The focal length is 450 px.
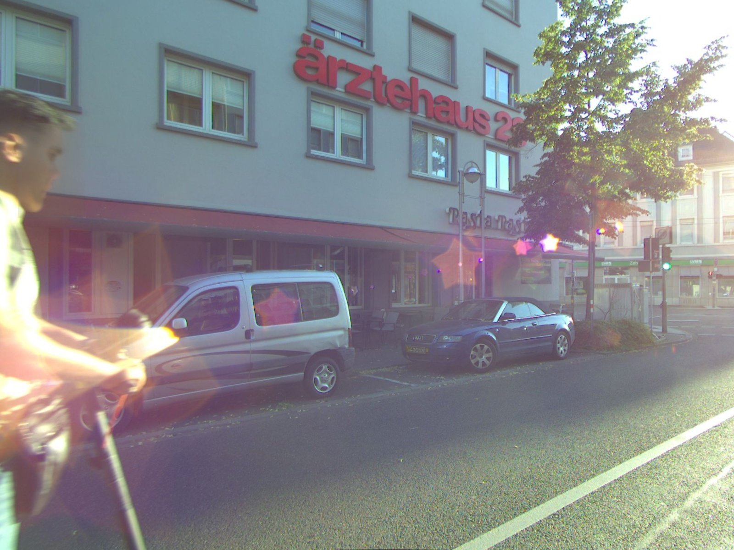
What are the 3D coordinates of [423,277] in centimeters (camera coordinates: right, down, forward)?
(177, 7, 1413)

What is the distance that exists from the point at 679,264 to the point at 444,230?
32.4 metres

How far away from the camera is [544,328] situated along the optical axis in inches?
373

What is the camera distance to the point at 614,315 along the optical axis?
12348mm

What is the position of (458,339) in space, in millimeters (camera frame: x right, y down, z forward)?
(1654, 1118, 8032)

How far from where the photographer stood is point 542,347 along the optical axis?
9409 millimetres

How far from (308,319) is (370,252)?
6391 millimetres

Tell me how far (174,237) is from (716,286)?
41.2 metres

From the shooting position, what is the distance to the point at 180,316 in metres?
5.22

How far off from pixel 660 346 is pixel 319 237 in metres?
8.87

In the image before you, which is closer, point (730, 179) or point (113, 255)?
point (113, 255)

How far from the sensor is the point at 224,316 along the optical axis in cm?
578

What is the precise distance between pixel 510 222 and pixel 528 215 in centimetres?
285

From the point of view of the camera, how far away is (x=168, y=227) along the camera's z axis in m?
7.70

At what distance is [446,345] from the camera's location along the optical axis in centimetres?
797

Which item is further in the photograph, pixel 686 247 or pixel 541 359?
pixel 686 247

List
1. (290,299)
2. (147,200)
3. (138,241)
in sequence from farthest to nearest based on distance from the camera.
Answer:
(138,241) > (147,200) > (290,299)

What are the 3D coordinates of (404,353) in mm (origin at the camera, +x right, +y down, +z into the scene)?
(706, 1405, 8382)

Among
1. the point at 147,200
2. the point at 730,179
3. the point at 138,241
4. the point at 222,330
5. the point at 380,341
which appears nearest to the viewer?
the point at 222,330

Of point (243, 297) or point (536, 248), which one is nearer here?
point (243, 297)

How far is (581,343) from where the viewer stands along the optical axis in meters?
11.0

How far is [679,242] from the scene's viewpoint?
119ft

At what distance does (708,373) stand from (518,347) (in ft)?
10.3
